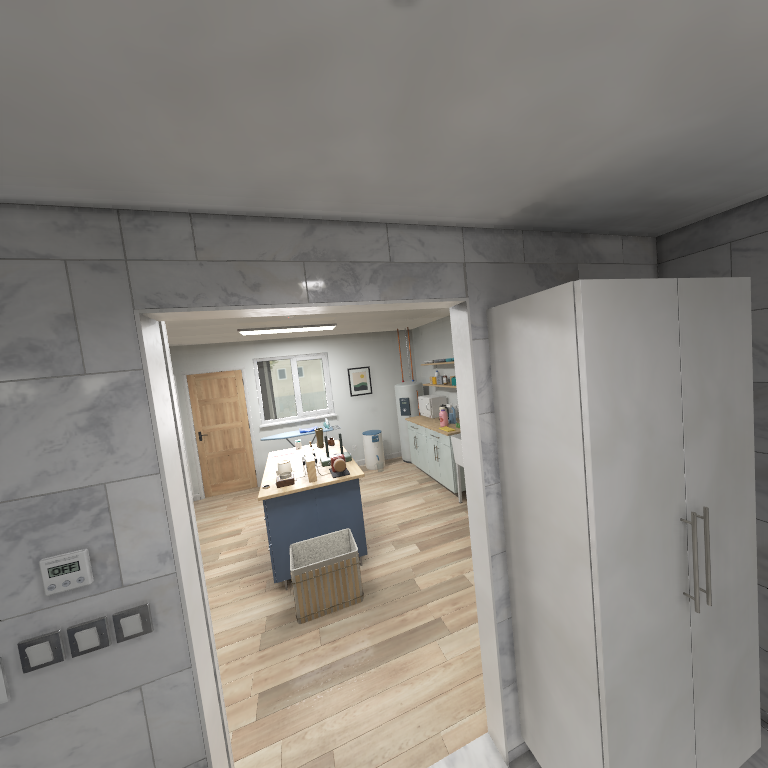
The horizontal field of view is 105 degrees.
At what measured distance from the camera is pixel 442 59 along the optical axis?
491 mm

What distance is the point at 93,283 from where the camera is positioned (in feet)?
2.572

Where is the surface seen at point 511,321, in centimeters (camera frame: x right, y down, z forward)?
(46.6, -22.8, 105.8)

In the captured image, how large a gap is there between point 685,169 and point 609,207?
21.8 cm

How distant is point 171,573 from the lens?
0.862 m

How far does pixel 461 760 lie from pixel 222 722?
108.4 cm

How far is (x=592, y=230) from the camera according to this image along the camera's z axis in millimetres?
1316

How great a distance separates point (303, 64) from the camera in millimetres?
475

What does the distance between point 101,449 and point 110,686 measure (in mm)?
679

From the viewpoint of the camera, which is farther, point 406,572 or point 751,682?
point 406,572

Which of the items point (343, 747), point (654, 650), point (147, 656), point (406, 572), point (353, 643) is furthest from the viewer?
point (406, 572)

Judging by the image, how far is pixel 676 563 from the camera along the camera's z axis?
0.977 m

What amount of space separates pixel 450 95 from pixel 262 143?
1.310 ft

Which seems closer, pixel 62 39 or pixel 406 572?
pixel 62 39

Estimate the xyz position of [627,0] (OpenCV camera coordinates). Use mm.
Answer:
(366, -576, 435)

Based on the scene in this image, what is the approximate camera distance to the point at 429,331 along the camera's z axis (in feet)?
16.397

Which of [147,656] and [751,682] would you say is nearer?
[147,656]

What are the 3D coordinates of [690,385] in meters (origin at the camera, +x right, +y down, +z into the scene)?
(1.029, 0.005, 0.972)

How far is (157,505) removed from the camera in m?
0.845

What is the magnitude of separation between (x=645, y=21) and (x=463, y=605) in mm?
2776

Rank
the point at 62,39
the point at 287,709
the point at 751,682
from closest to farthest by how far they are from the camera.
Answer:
the point at 62,39, the point at 751,682, the point at 287,709

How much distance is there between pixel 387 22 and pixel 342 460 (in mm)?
2538

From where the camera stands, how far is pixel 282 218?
3.046ft
